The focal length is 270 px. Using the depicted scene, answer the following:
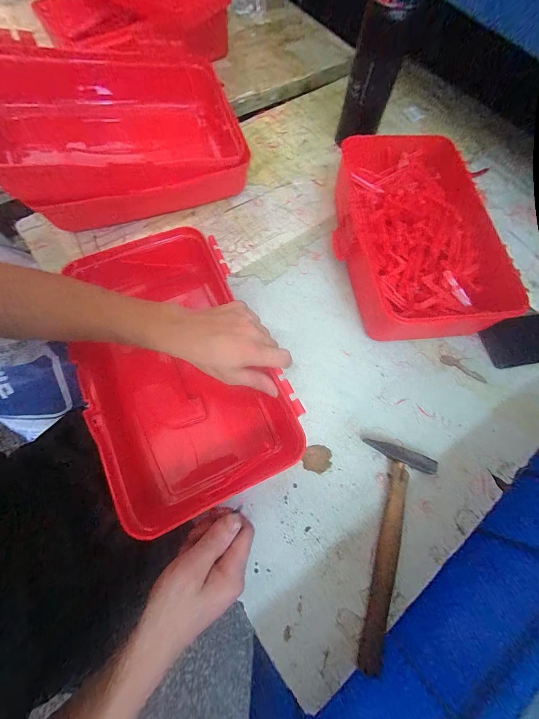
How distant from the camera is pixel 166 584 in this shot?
21.9 cm

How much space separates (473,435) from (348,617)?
0.28 m

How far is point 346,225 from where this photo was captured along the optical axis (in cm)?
41.1

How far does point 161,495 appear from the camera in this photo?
0.31 metres

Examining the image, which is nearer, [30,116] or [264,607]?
[264,607]

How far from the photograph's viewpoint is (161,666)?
212 millimetres

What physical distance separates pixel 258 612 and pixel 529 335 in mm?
547

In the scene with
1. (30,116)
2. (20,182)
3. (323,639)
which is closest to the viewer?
(323,639)

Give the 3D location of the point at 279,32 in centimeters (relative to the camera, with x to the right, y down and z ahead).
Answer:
(2.5, -81.6, 66.6)

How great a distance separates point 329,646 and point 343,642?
0.01 metres

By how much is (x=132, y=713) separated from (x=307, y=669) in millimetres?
172

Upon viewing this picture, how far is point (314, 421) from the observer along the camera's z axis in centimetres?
36.8

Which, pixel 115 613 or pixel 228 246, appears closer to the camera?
pixel 115 613

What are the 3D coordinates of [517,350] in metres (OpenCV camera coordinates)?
(0.388, -0.015, 0.417)

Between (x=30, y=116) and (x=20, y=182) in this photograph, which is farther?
(x=30, y=116)

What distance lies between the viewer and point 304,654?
282 mm

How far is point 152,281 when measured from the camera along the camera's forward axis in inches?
16.37

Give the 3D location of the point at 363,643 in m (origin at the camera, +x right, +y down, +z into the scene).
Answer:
(0.101, 0.303, 0.283)

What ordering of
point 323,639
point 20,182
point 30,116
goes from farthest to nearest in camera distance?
1. point 30,116
2. point 20,182
3. point 323,639

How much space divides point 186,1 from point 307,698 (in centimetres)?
108.0

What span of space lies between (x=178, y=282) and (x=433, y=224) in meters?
0.43

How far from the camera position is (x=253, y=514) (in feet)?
1.07

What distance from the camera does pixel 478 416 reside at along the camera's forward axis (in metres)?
0.38
